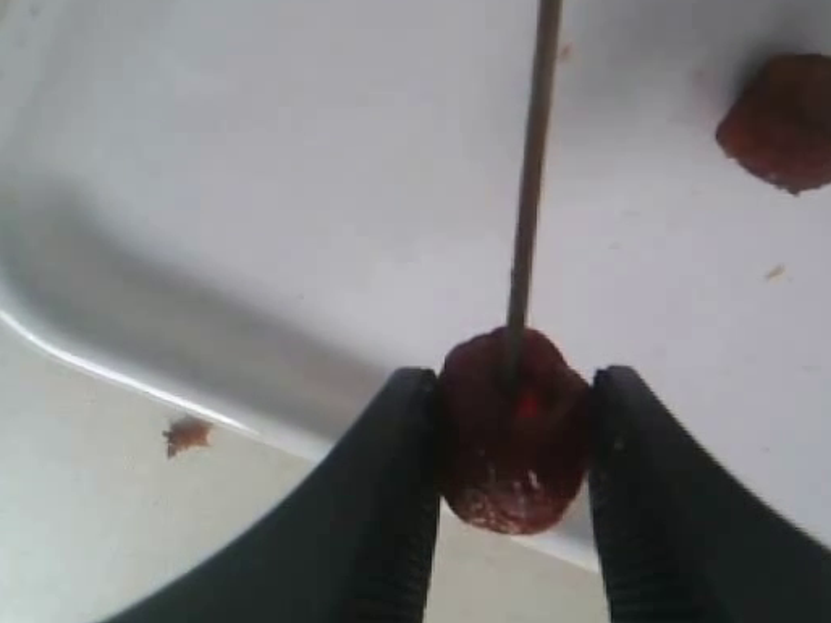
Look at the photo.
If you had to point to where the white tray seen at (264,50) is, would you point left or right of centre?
left
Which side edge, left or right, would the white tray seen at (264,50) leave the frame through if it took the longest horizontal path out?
right
